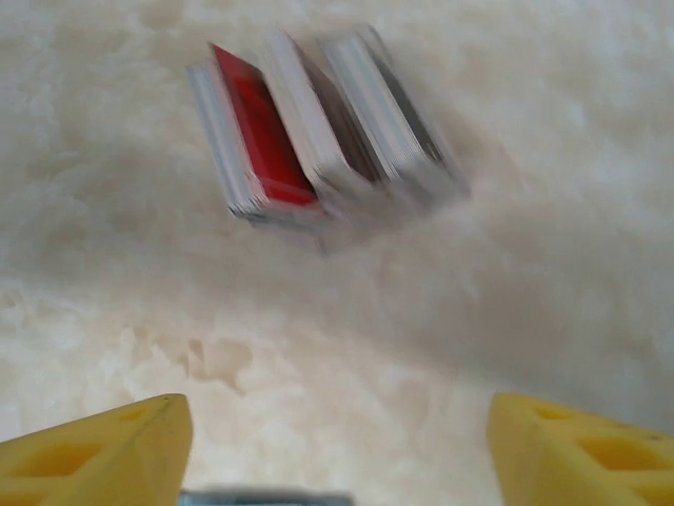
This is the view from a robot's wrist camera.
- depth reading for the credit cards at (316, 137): 0.188 meters.
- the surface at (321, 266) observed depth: 0.241 meters.
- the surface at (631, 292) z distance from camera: 0.215 meters.
